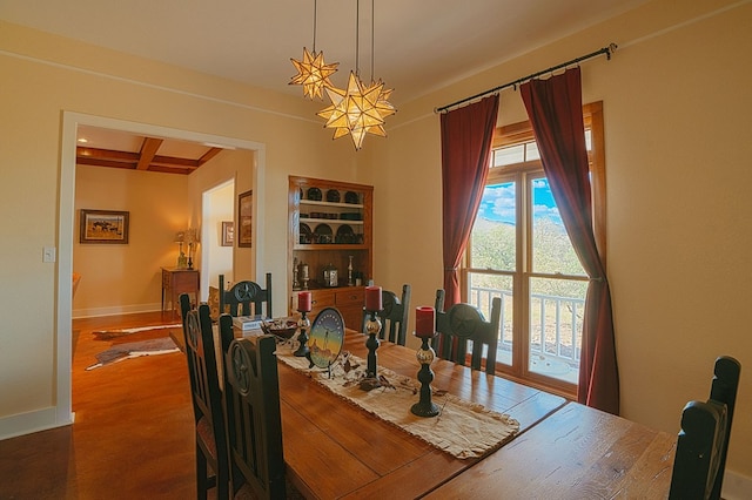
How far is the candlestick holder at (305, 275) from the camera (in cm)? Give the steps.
Edges: (305, 264), (305, 289)
Actual span ≈ 28.7 cm
Span in the image = 289 - 264 = 25 px
Focal length ≈ 360 px
Depth = focal length * actual span / span in the image = 360 * 28.7 / 25 = 413.3 cm
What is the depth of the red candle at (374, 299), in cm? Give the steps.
Edges: (374, 285), (374, 312)
Actual span ≈ 11.5 cm
Span in the image = 312 - 285 = 27 px
Depth = focal length * actual span / span in the image = 360 * 11.5 / 27 = 153.3 cm
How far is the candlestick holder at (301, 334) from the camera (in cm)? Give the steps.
Edges: (302, 304), (301, 357)
Actual span ≈ 28.4 cm
Span in the image = sqrt((302 - 301)^2 + (357 - 304)^2) = 53 px
Depth = focal length * actual span / span in the image = 360 * 28.4 / 53 = 192.9 cm
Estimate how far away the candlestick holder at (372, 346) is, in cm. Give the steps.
Edges: (373, 311), (373, 379)
Actual span ≈ 29.3 cm
Span in the image = 379 - 311 = 68 px
Depth = focal length * actual span / span in the image = 360 * 29.3 / 68 = 155.1 cm
